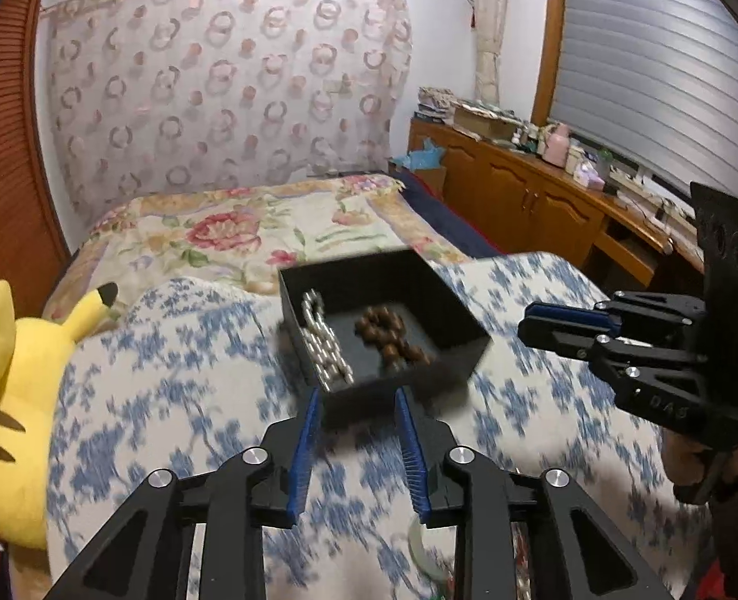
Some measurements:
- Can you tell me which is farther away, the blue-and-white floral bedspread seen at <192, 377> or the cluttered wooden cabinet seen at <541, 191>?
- the cluttered wooden cabinet
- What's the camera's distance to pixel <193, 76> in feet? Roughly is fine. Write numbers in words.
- four feet
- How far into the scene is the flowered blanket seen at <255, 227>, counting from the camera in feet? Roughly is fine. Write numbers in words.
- three feet
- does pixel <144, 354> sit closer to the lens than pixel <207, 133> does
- yes
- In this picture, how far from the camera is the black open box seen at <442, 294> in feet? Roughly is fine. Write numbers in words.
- one foot
